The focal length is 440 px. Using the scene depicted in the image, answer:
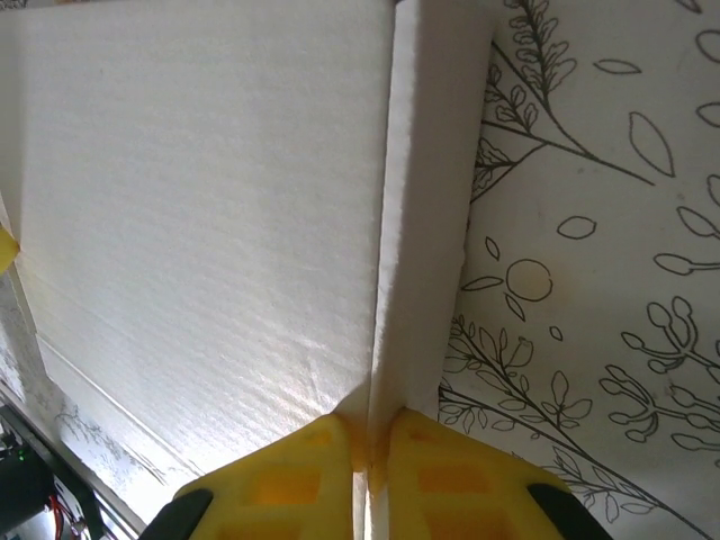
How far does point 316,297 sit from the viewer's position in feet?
0.271

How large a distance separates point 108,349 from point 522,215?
0.475 ft

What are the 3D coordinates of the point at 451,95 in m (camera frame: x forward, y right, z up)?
(0.069, 0.014, 0.028)

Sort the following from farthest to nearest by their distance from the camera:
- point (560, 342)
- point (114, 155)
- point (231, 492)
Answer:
point (114, 155)
point (560, 342)
point (231, 492)

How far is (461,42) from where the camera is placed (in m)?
0.068

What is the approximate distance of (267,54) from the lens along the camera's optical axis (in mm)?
74

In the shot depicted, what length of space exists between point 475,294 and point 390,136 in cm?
4.4

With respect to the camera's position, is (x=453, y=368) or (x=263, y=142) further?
(x=453, y=368)

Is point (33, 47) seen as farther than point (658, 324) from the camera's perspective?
Yes

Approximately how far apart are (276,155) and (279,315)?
1.26 inches

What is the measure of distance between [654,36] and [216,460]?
14.2 cm

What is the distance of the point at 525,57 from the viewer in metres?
0.075

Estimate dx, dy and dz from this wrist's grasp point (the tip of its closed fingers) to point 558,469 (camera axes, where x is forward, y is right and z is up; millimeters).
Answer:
(2, 42, -8)

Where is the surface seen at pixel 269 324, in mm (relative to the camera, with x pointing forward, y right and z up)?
(93, -20, -12)

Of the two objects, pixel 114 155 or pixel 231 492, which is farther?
pixel 114 155

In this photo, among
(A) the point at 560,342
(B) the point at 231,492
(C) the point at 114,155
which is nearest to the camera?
(B) the point at 231,492

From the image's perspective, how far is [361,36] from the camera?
6.3cm

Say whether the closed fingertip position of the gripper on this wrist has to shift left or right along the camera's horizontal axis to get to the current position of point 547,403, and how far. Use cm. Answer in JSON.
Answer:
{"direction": "right", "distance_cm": 3.8}

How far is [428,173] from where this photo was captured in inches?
2.77

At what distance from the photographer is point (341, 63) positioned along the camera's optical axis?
0.066 meters

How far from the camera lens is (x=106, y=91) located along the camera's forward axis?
108 mm

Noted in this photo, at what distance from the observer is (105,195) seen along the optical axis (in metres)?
0.123

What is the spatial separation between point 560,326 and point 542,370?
1.1 cm

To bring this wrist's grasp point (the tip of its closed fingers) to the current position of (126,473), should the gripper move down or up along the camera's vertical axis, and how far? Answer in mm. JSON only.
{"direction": "down", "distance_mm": 99}

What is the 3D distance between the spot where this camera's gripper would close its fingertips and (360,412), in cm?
1.3

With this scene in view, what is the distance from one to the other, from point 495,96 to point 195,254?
0.074 metres

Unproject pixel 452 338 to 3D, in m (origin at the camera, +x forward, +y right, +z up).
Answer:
(0.102, 0.021, -0.016)
